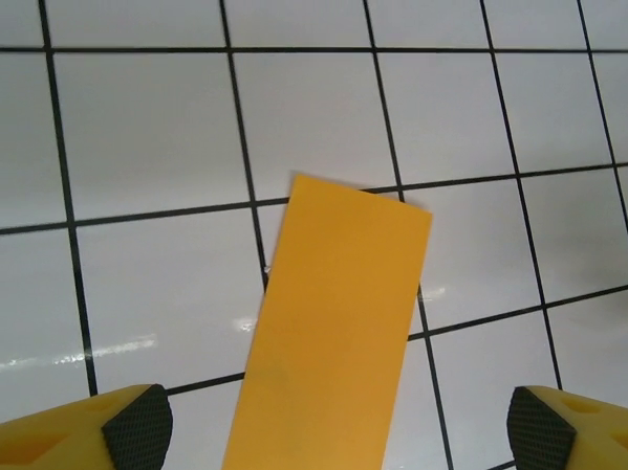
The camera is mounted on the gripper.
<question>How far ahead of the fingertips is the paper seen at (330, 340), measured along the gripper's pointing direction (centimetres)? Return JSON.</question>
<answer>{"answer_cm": 13.8}</answer>
